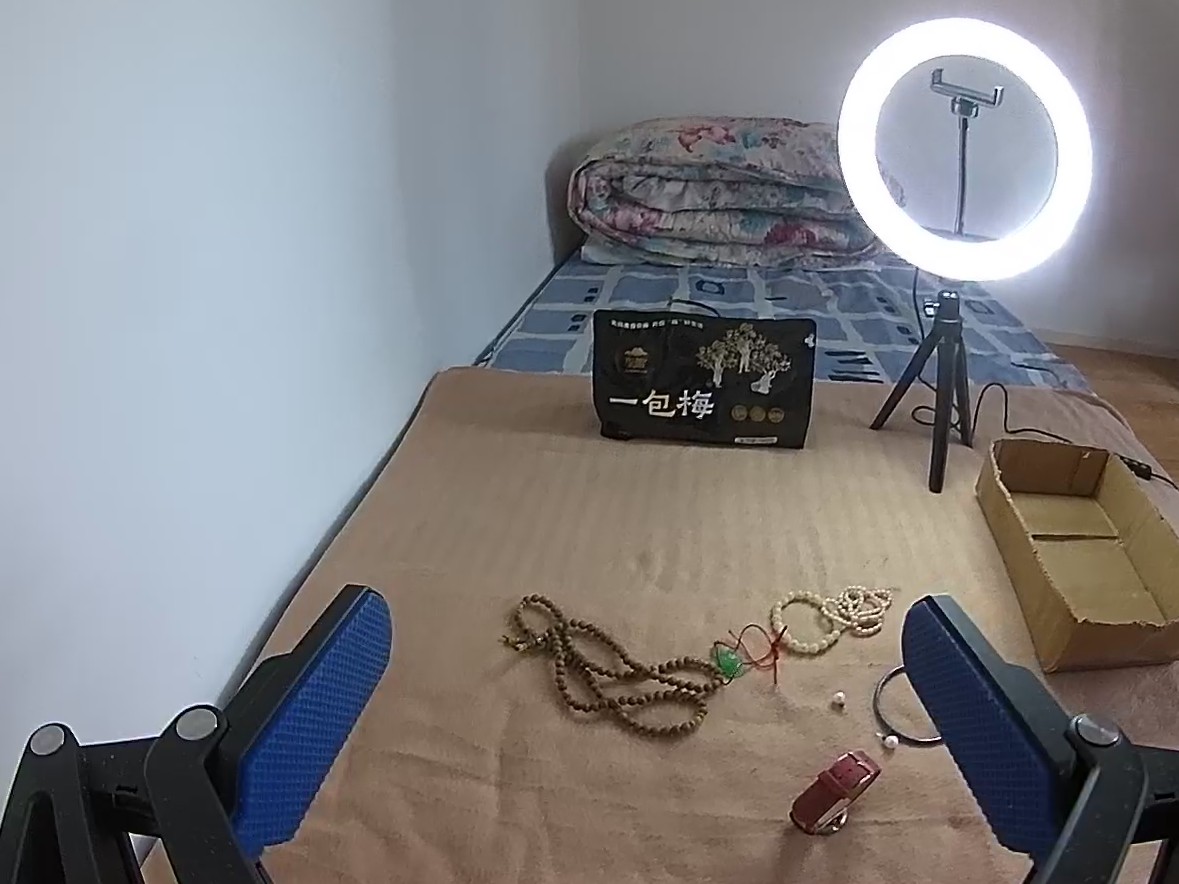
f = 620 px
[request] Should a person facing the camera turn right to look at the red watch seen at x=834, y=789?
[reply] No.
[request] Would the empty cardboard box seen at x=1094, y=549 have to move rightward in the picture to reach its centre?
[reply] No.
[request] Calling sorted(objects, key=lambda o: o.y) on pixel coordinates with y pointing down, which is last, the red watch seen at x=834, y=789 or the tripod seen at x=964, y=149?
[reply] The red watch.
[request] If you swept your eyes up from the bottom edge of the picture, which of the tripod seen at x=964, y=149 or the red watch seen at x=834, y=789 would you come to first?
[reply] The red watch.
